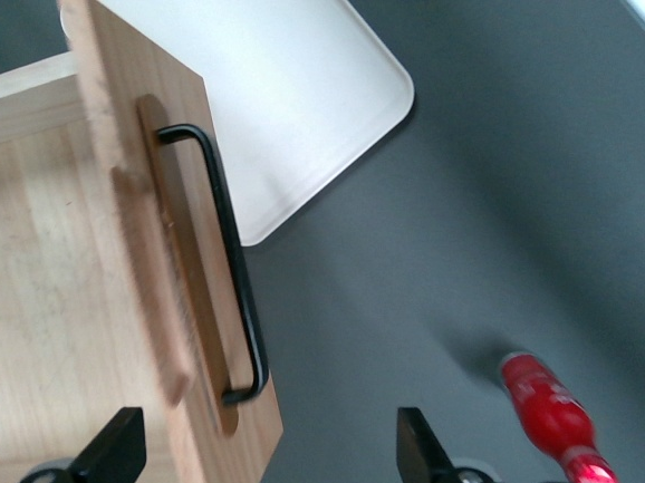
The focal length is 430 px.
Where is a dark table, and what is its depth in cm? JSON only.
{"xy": [467, 213], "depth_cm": 46.1}
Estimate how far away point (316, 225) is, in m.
0.500
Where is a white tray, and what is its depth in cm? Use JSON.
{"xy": [289, 100], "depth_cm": 48.5}
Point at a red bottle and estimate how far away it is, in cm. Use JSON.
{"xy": [549, 418], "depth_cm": 34.9}
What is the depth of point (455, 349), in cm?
48.5
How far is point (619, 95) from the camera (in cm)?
41.3
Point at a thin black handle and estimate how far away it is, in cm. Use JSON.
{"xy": [237, 261], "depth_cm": 24.7}
